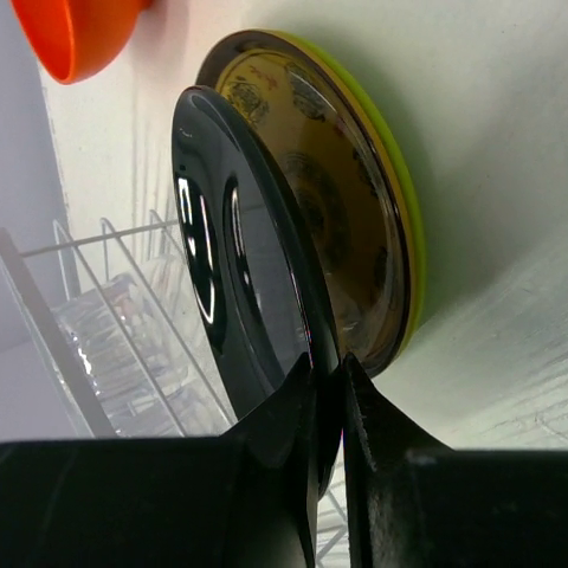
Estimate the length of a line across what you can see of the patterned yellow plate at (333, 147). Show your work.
Actual size ≈ 12.0 cm
Opposite edges: (253, 31), (412, 332)
Size in pixels = √((412 − 253)² + (332 − 31)²) = 340 px
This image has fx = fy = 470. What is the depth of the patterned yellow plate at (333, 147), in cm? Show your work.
Distance = focal length × actual size ÷ size in pixels = 470 × 12.0 ÷ 340 = 16.6 cm
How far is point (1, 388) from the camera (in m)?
0.917
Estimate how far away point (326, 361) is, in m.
0.123
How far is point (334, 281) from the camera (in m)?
0.201
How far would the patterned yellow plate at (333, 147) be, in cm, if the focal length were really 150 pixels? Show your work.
Distance = focal length × actual size ÷ size in pixels = 150 × 12.0 ÷ 340 = 5.3 cm
